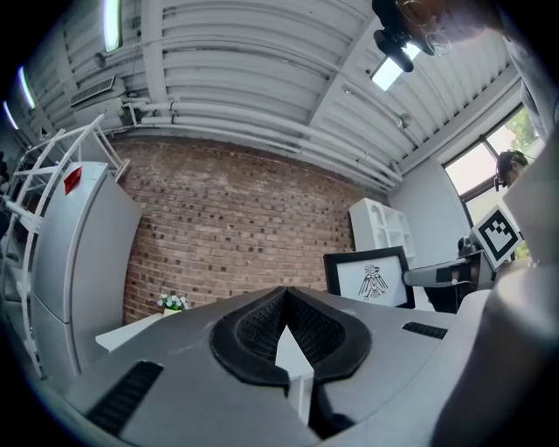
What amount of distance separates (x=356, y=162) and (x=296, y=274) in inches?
62.62

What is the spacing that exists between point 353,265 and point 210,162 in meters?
1.484

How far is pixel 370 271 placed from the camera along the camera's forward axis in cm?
17.2

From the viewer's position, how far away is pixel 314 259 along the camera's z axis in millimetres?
1196

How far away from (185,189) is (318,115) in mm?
1550

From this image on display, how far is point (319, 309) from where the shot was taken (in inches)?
2.69

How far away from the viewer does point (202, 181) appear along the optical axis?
1.100 meters

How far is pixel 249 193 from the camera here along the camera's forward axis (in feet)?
3.991

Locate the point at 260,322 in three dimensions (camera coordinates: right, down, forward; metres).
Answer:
(-0.014, 0.063, 0.072)

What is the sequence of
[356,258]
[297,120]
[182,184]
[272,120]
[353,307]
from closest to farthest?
1. [353,307]
2. [356,258]
3. [182,184]
4. [272,120]
5. [297,120]

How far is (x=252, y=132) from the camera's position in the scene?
121.4 cm

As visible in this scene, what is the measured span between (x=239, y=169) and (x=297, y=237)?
2.940 ft

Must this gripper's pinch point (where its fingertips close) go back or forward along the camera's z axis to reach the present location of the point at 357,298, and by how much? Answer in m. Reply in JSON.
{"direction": "forward", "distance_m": 0.046}

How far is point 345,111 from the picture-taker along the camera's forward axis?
1234 mm

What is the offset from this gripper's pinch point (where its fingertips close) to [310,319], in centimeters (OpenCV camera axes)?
(1.0, 0.9, -3.7)

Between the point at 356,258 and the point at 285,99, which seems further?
the point at 285,99

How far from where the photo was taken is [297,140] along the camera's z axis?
4.329 ft

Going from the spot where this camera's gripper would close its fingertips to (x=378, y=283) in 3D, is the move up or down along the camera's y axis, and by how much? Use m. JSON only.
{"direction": "down", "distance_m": 0.038}

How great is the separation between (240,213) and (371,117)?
1.986m

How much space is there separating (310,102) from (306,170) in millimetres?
831

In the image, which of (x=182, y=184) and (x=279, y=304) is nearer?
(x=279, y=304)

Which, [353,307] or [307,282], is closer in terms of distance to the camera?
[353,307]

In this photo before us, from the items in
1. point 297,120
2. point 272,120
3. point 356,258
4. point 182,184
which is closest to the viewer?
point 356,258

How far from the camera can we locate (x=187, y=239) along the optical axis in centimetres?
90.2

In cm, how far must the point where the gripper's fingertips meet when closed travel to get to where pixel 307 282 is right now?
111.2

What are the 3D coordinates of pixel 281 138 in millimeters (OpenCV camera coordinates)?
(-8, -920, 1293)

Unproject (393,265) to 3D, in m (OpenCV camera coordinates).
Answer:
(0.182, 0.071, 0.174)
